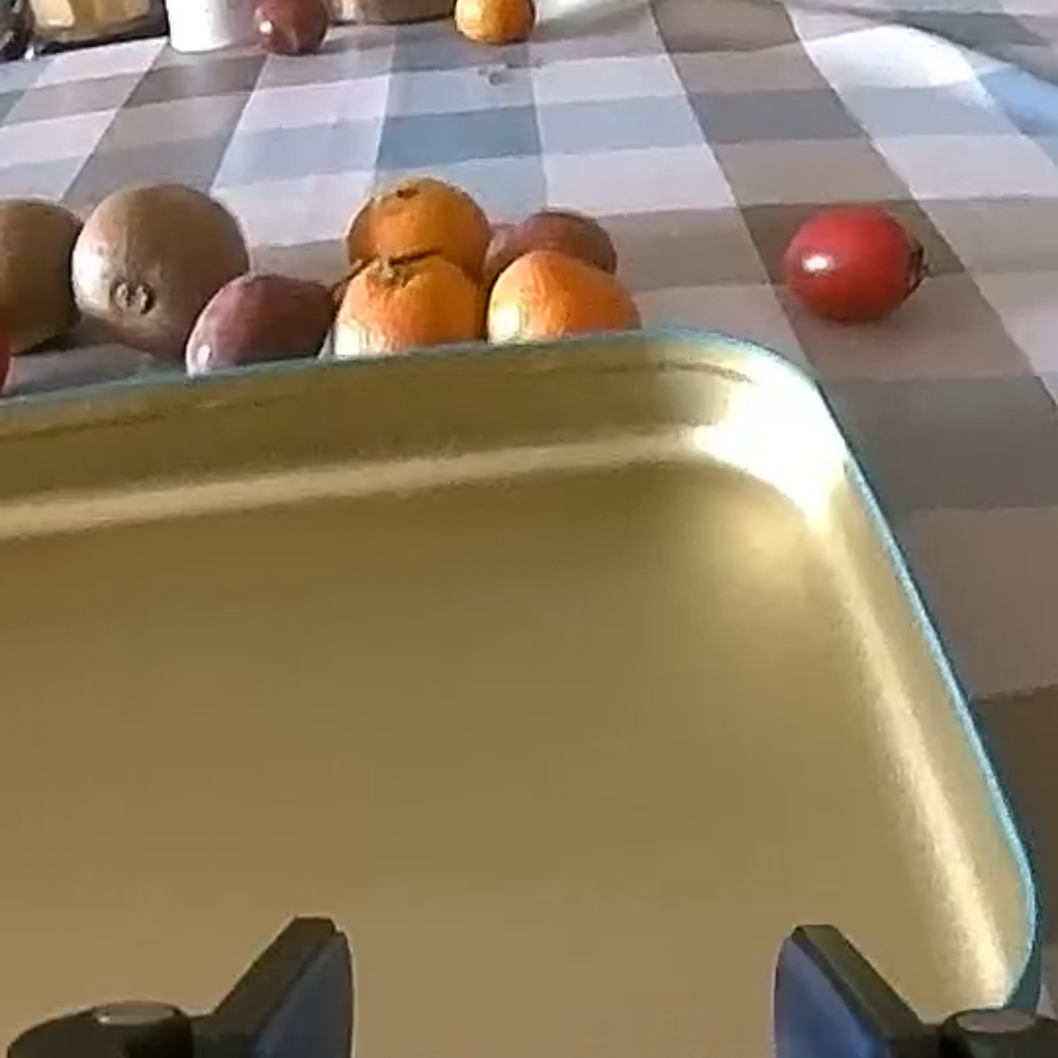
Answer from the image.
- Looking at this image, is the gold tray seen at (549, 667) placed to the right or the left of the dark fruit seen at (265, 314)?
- right
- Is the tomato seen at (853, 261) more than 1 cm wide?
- yes
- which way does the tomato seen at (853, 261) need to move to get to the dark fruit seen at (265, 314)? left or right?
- left
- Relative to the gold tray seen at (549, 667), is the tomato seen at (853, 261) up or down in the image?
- up
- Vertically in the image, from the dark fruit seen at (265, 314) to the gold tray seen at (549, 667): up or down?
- down
